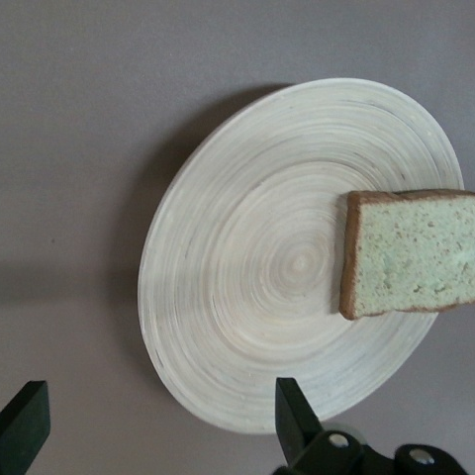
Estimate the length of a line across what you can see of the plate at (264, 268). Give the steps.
True size ≈ 29.8 cm
Edge pixels: (258, 433), (332, 79)
Size in pixels = √((332 − 258)² + (433 − 79)²) = 362 px
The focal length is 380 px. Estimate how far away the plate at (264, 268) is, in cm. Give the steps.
Distance = focal length × true size / size in pixels = 380 × 29.8 / 362 = 31.3 cm
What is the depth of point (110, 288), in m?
0.295
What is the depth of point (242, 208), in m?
0.291
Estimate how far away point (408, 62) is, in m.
0.319
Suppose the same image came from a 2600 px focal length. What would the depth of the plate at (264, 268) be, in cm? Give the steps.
Distance = focal length × true size / size in pixels = 2600 × 29.8 / 362 = 214.0 cm
